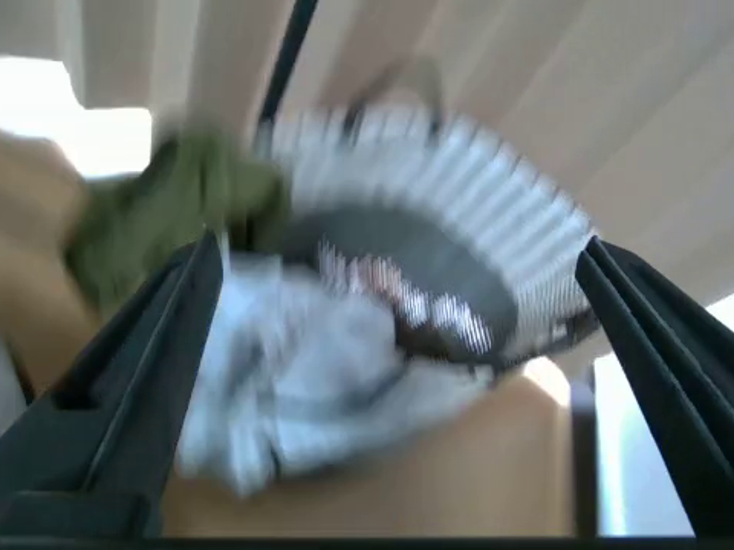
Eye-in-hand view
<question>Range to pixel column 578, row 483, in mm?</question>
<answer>1011 mm.</answer>
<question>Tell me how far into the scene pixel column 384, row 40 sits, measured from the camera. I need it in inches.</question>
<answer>27.6 in.</answer>
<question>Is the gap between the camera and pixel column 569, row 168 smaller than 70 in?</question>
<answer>Yes.</answer>
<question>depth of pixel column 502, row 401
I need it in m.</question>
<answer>1.061 m.</answer>
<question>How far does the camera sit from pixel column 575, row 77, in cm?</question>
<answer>66.9 cm.</answer>
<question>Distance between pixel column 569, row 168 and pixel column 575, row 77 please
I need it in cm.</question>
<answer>15.0 cm.</answer>
